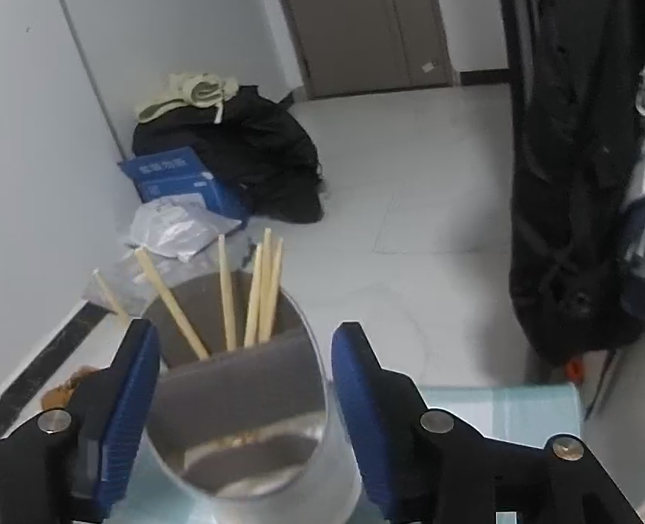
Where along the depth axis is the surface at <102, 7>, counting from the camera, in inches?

46.1 inches

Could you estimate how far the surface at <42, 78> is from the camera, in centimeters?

100.5 centimeters

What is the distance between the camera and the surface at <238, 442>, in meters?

0.245 meters

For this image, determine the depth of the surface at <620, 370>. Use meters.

0.529 meters

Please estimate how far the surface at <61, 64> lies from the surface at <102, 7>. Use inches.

11.2 inches

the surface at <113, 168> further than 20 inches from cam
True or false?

True

